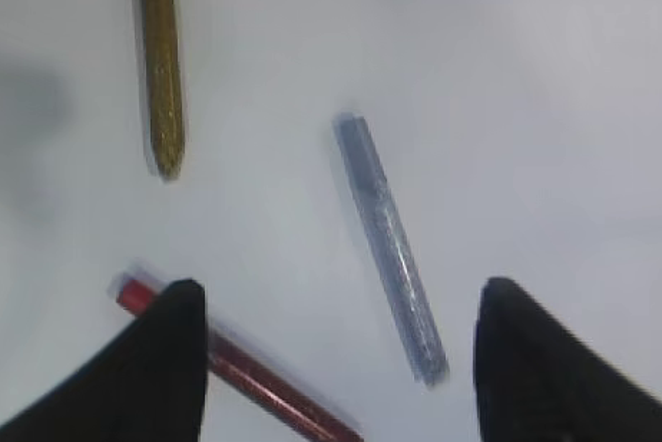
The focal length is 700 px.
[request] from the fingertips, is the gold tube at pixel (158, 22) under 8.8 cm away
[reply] no
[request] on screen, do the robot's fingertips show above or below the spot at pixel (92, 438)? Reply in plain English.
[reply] The robot's fingertips appear above the spot at pixel (92, 438) in the picture.
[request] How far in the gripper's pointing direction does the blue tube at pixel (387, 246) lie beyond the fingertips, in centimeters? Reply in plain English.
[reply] The blue tube at pixel (387, 246) lies ahead of the gripper tips, along the gripper axis, by 19.2 cm.
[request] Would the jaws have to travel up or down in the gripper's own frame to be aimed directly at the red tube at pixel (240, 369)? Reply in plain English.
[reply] In the gripper frame, pointing straight at the red tube at pixel (240, 369) requires the gripper to move down.
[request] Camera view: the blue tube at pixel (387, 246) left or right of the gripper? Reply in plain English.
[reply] To reach the blue tube at pixel (387, 246), the hand has to go right.
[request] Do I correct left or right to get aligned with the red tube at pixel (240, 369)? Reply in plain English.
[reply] To reach the red tube at pixel (240, 369), the hand has to go left.
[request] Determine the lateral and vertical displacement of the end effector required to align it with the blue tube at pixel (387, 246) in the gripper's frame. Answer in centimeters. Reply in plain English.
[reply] Aligning the claw with the blue tube at pixel (387, 246) in the gripper frame takes 2.4 cm right and 9.3 cm down.
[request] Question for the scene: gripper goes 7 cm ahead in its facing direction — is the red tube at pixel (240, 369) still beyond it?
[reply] yes
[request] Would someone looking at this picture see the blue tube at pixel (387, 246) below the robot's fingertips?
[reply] No.
